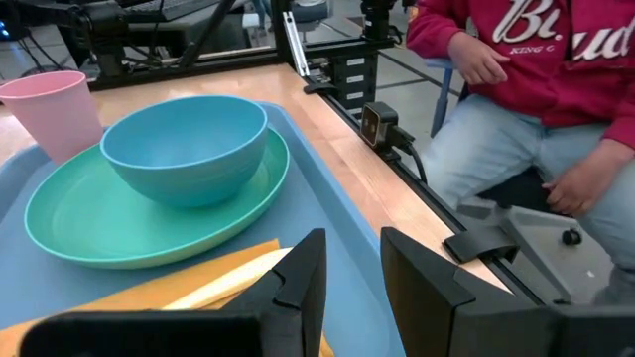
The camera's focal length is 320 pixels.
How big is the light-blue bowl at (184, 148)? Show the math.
Real size ~ 13.4 cm
Edges: (101, 151), (263, 151)
Size in pixels = 263 - 101 = 162 px
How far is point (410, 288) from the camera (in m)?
0.078
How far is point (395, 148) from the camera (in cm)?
41.2
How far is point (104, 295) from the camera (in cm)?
24.6
